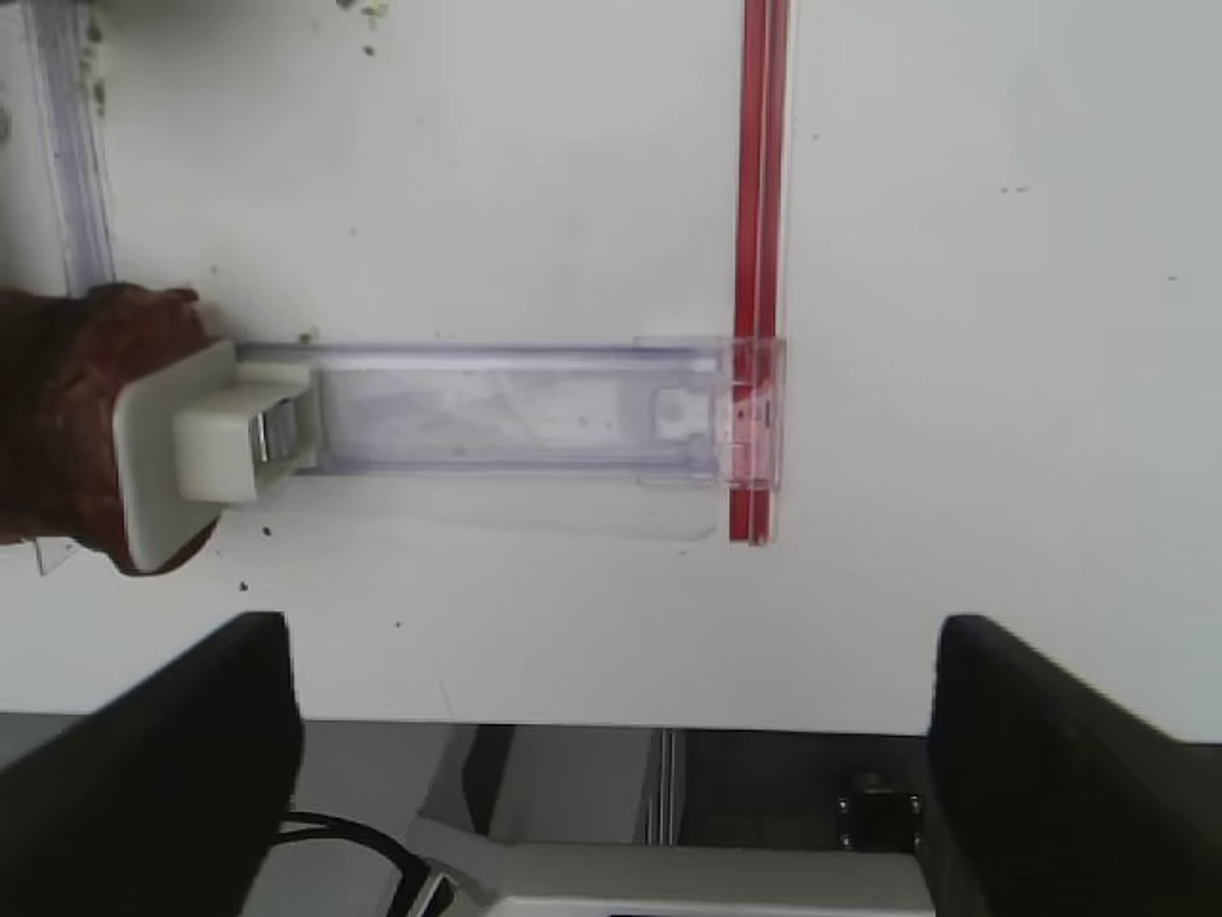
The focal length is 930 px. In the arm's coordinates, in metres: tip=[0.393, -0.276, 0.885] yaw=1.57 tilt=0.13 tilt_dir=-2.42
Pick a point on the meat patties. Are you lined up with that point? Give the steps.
Meat patties: at (67, 421)
Where the gripper would land: (654, 426)
Error right in the picture ~ -0.110 m
Error up in the picture ~ 0.016 m
Picture right, in the arm's axes = (cos(yaw), sin(yaw)) = (cos(1.57), sin(1.57)) = (0.001, 1.000)
Picture up, in the arm's axes = (-sin(yaw), cos(yaw)) = (-1.000, 0.001)
Move = error right * picture right + error up * picture up = -0.110 * (0.001, 1.000) + 0.016 * (-1.000, 0.001) = (-0.016, -0.110) m
New position = tip + move = (0.393, -0.276) + (-0.016, -0.110) = (0.377, -0.386) m
Distance to move = sqrt((-0.016)**2 + (-0.110)**2) = 0.111 m
Lined up (within 0.02 m)? 0.111 >= 0.02, so no
